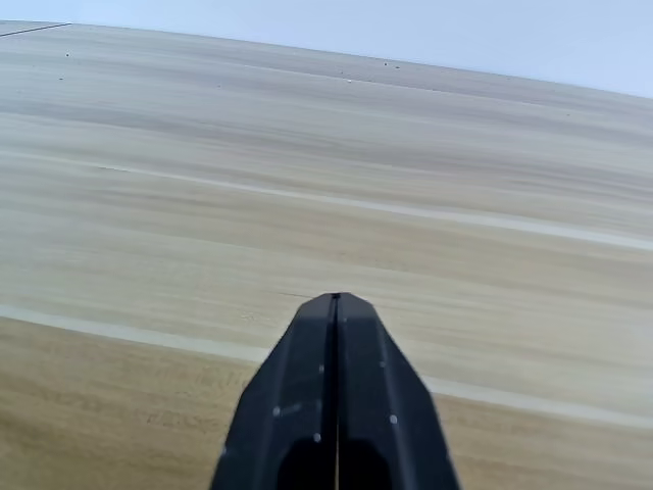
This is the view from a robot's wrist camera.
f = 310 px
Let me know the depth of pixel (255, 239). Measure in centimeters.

I'd say 17.5cm.

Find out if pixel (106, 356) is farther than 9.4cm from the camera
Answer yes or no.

Yes.

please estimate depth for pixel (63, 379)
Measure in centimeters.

Somewhere near 11.3cm.

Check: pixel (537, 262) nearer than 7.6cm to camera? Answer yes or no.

No.

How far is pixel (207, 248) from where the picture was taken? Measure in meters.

Somewhere near 0.167m.

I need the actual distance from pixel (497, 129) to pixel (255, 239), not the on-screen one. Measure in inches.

roughly 12.1in

